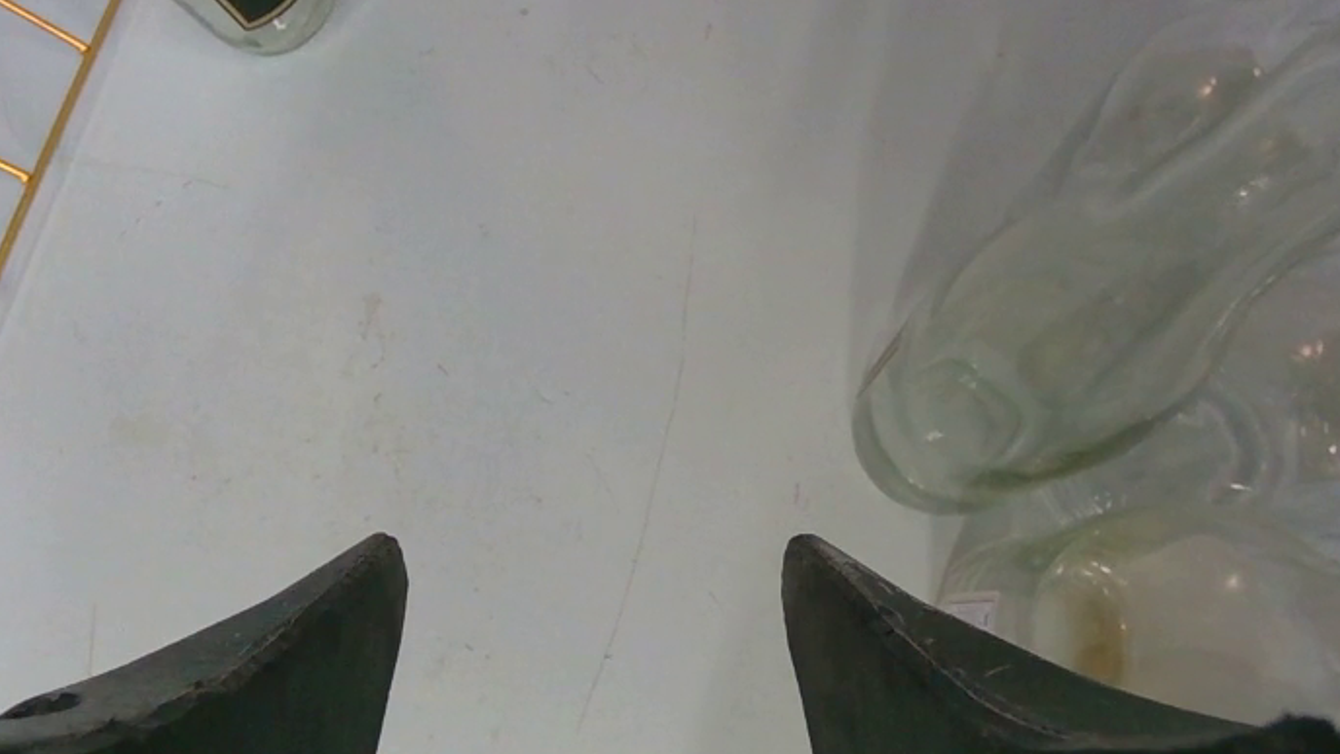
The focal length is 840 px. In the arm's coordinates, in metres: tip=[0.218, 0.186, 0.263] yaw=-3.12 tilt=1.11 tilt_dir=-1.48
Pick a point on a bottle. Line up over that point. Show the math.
Bottle: at (267, 22)
Going straight down, the gripper lands at: (670, 607)
Offset right in the picture: about -0.212 m
Offset up in the picture: about 0.320 m
Picture right, in the arm's axes = (cos(yaw), sin(yaw)) = (cos(-3.12), sin(-3.12)) = (-1.000, -0.022)
Picture up, in the arm's axes = (-sin(yaw), cos(yaw)) = (0.022, -1.000)
Move = offset right * picture right + offset up * picture up = -0.212 * (-1.000, -0.022) + 0.320 * (0.022, -1.000) = (0.219, -0.315) m
Target = tip + move = (0.218, 0.186) + (0.219, -0.315) = (0.437, -0.129) m
Distance to move = sqrt(0.219^2 + (-0.315)^2) = 0.384 m
Already lined up (within 0.02 m)? 0.384 >= 0.02, so no
